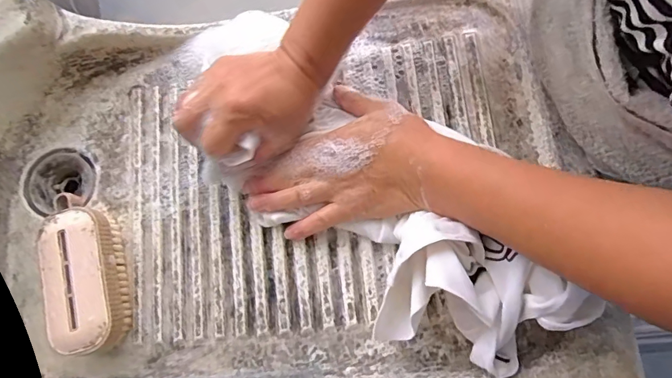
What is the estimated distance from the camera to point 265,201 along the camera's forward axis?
1.201 feet

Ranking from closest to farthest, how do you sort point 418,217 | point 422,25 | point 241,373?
1. point 418,217
2. point 241,373
3. point 422,25

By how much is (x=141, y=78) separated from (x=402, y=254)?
31.9 cm

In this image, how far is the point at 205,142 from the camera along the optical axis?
33.9 centimetres

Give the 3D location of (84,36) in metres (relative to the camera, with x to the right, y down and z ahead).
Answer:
(-0.238, -0.144, 0.412)

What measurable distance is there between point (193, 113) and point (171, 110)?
0.105m

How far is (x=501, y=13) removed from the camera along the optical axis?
1.276ft

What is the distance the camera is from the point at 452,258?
29.6 cm

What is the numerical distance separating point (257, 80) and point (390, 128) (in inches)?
4.26

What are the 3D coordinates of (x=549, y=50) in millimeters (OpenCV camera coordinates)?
(155, -100, 317)

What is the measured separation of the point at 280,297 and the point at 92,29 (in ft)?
1.007

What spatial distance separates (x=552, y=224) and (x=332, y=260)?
0.182m

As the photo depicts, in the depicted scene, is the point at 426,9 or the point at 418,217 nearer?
the point at 418,217

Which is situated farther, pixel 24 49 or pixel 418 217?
pixel 24 49

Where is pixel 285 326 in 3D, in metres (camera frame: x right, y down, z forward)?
(-0.042, 0.115, 0.364)

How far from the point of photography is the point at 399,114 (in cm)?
34.0

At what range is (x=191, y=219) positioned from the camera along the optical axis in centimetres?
39.8

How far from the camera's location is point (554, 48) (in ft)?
1.012

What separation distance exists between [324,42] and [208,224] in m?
0.190

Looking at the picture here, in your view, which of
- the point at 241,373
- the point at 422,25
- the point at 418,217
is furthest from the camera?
the point at 422,25

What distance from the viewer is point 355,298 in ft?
1.181

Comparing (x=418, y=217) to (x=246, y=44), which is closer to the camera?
(x=418, y=217)

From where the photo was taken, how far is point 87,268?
0.364m
